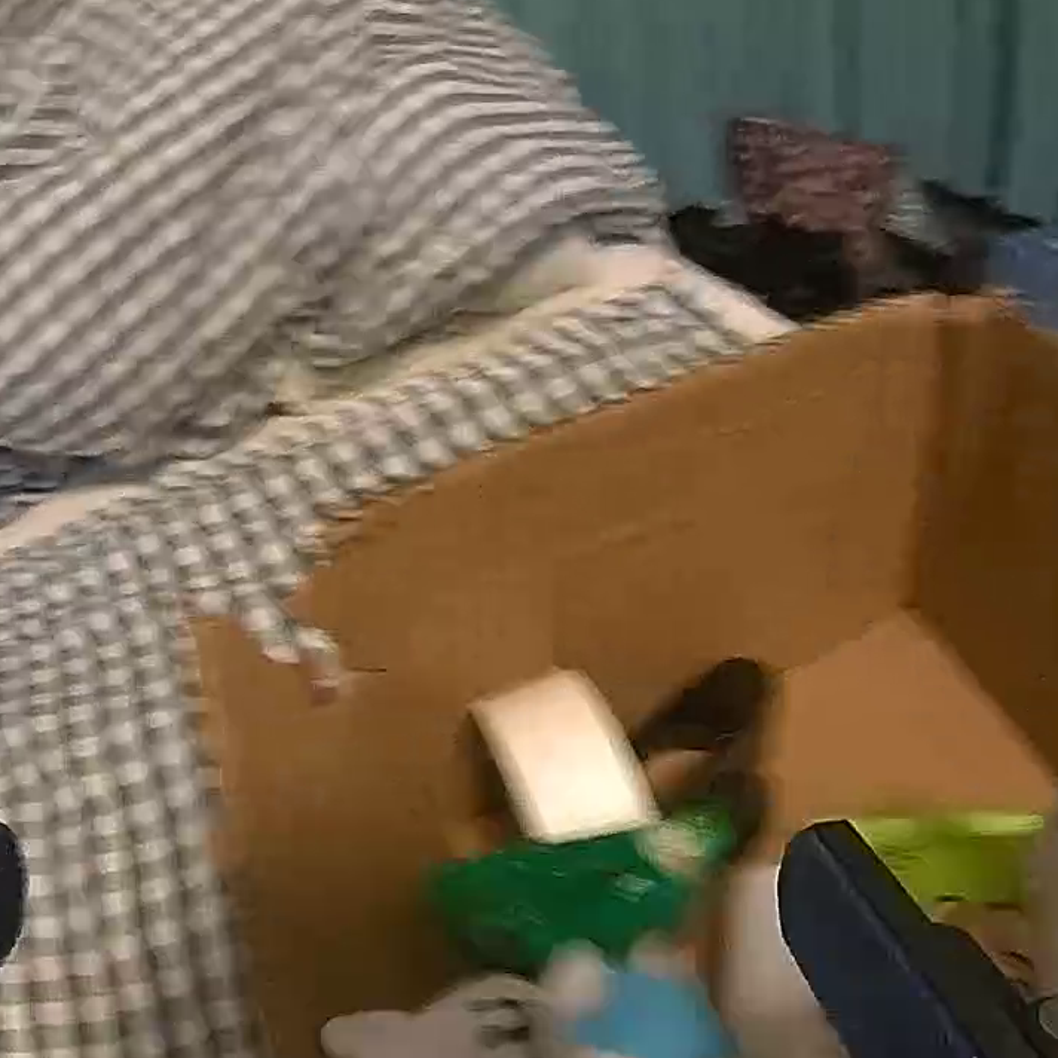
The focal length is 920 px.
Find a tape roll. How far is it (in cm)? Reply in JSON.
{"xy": [562, 757], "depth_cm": 24.2}
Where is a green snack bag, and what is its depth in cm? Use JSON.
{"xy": [511, 905], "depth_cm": 19.7}
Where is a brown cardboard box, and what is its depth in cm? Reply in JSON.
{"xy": [982, 556], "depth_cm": 28.4}
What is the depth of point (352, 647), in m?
0.261
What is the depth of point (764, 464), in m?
0.270
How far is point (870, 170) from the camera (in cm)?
160.6
